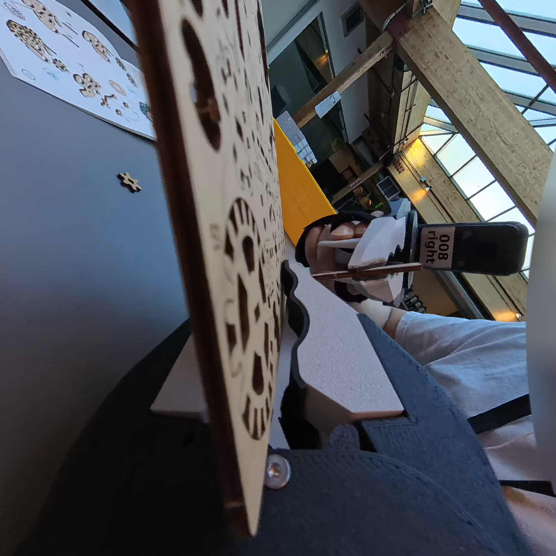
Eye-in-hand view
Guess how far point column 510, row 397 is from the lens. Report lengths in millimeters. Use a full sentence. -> Seen from the camera, point column 510, row 397 lies at a depth of 264mm.
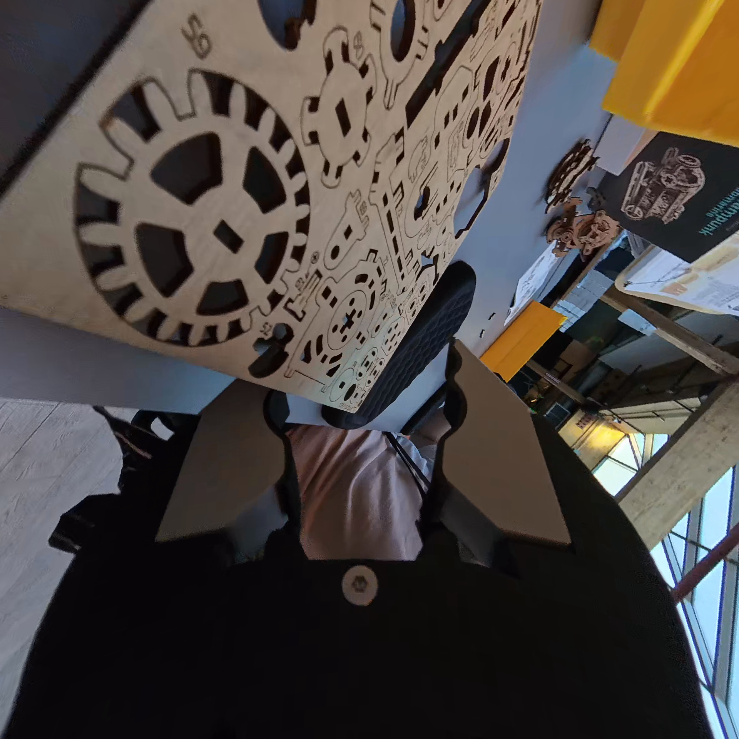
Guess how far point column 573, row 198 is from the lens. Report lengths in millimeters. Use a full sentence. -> Seen from the camera, point column 573, row 198 lies at a depth of 374mm.
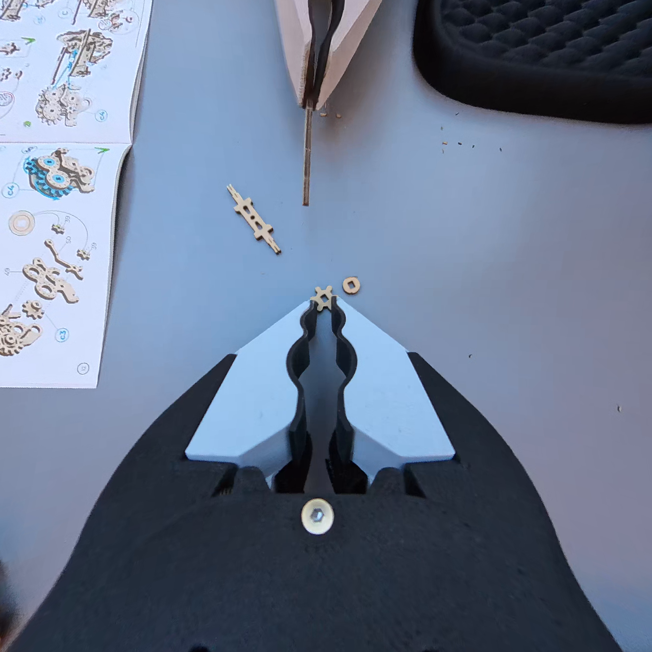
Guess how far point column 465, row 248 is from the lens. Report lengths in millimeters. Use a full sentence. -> Seen from the camera, point column 465, row 248 lies at a depth of 163mm.
